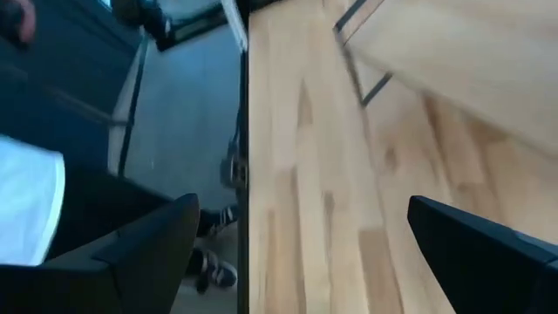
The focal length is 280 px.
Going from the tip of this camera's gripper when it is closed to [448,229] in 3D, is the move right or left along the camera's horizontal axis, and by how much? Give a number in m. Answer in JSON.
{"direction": "right", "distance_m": 0.039}

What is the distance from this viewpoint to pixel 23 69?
1839mm

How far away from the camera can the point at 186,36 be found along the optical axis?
769 mm

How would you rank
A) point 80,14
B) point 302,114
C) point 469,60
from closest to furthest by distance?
point 469,60 → point 302,114 → point 80,14

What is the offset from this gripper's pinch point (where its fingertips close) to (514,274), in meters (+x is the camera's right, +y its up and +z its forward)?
(0.042, -0.008, -0.045)

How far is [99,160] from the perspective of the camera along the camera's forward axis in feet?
7.17

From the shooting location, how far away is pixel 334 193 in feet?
1.48

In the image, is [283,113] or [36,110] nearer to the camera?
[283,113]

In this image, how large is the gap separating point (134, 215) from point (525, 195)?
1.00 meters

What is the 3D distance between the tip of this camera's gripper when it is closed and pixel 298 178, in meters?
0.38

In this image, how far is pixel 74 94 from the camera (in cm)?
209.5

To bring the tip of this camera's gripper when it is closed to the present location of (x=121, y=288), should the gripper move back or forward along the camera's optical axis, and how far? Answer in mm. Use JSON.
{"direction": "back", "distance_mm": 47}

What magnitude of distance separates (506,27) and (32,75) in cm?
252.6

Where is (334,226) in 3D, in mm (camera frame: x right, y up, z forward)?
(76, -107, 433)

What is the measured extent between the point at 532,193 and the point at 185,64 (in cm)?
232.8

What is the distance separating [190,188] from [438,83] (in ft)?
5.40

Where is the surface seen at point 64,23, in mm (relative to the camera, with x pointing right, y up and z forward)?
(-1619, 982, 2062)

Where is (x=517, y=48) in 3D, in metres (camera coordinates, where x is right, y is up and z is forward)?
(0.229, 0.106, 0.275)

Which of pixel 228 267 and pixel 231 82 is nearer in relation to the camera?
pixel 228 267

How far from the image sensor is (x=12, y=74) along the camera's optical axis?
179.2cm

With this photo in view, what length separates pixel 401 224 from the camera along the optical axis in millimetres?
395

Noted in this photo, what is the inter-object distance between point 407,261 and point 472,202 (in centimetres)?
11.5

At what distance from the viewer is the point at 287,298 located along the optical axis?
422 mm

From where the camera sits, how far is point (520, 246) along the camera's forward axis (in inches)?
2.61

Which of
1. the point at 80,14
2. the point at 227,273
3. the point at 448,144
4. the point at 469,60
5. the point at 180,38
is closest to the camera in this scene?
the point at 469,60

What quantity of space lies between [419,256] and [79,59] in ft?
8.66

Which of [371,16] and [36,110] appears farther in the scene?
[36,110]
